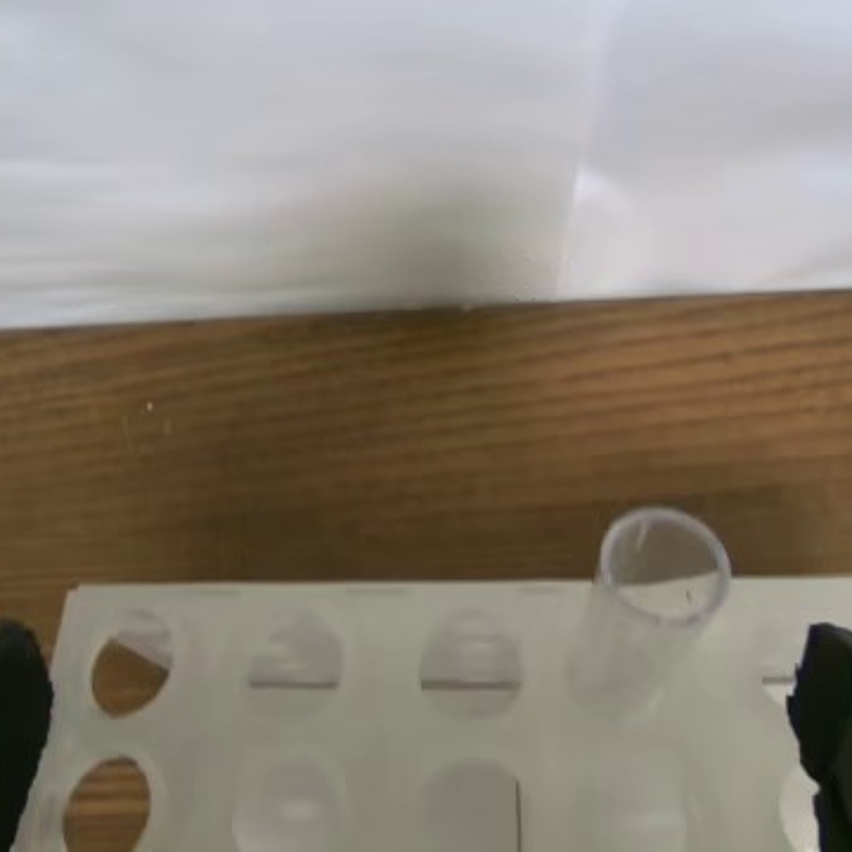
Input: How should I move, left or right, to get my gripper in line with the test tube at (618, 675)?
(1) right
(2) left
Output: 1
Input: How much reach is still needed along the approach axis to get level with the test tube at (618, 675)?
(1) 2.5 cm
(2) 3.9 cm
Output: 1
